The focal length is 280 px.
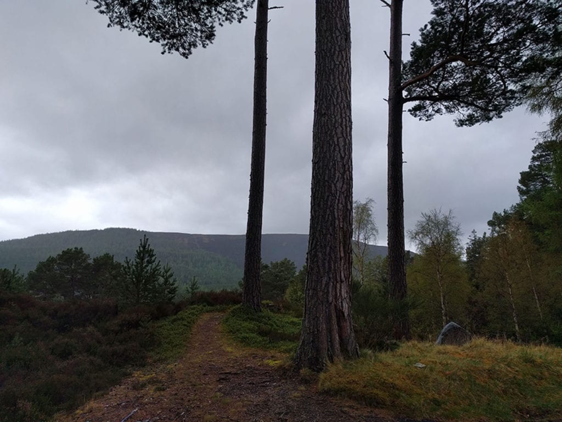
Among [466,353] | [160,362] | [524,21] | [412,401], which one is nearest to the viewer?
[412,401]

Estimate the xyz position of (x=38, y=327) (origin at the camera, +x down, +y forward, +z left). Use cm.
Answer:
(293, 714, 610)

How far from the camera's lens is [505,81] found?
7281 millimetres

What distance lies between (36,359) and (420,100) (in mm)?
10537

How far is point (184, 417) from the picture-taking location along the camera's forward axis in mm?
2748

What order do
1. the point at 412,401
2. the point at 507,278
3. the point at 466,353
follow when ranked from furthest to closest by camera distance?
the point at 507,278
the point at 466,353
the point at 412,401

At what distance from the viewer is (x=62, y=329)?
7.32 meters

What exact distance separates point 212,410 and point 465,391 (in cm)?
259

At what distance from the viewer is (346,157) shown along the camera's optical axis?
13.8ft

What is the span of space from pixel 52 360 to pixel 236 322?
390 cm

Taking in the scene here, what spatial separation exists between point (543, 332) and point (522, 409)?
1654 cm

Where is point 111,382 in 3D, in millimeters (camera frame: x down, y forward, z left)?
(2608, 4340, 2583)

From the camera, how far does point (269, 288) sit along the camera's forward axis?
108 feet

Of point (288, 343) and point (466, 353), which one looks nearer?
point (466, 353)

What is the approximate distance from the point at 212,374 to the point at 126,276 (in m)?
9.89

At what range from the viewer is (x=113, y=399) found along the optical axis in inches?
141

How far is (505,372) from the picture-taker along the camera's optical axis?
3.40 metres

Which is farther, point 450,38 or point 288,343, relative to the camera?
point 450,38

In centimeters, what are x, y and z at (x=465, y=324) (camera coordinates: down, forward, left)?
(786, 1972, -1276)

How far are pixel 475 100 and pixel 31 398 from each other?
36.0 ft

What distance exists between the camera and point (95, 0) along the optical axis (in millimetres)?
6297

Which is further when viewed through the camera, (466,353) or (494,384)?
(466,353)

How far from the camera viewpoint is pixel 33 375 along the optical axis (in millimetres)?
4410
